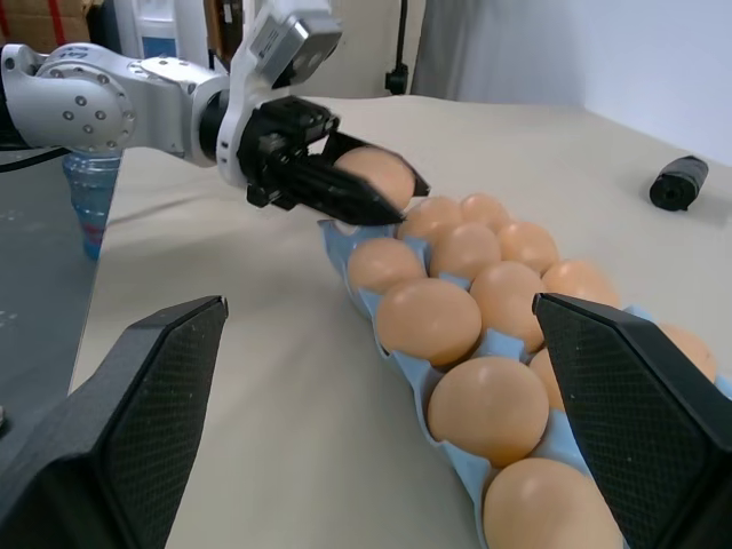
9 centimetres: is pixel (542, 460) farther than that from the camera?
Answer: Yes.
7 centimetres: is pixel (541, 405) farther than that from the camera?
Answer: Yes.
23 centimetres: is pixel (530, 493) farther than that from the camera?
Answer: No.
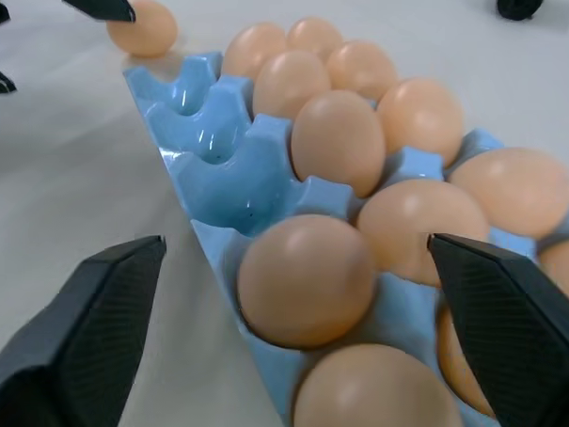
7 centimetres: is pixel (256, 350) farther than that from the camera?
Answer: Yes.
50 centimetres: is pixel (181, 101) farther than that from the camera?
Answer: No.
10 centimetres: is pixel (513, 289) farther than that from the camera?
Answer: No.
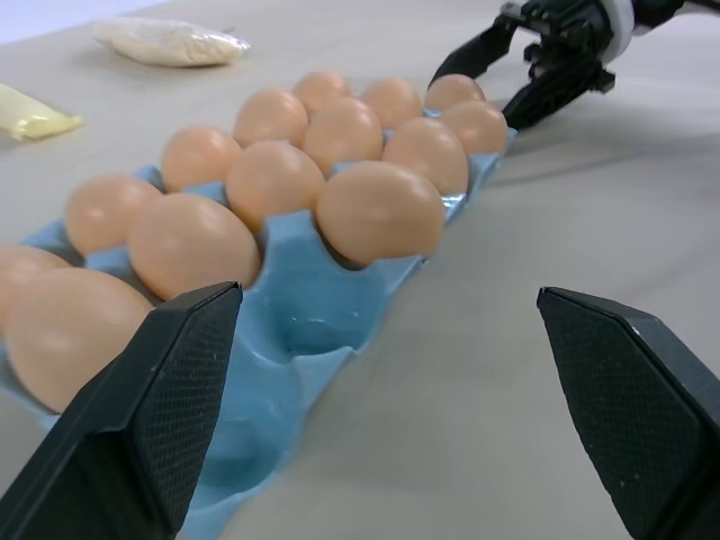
8.7 centimetres: is pixel (41, 331) farther than that from the camera?
Answer: Yes.
13 centimetres: is pixel (660, 478) farther than that from the camera?
Answer: No.
8.9 centimetres: is pixel (19, 263) farther than that from the camera?
Answer: Yes.
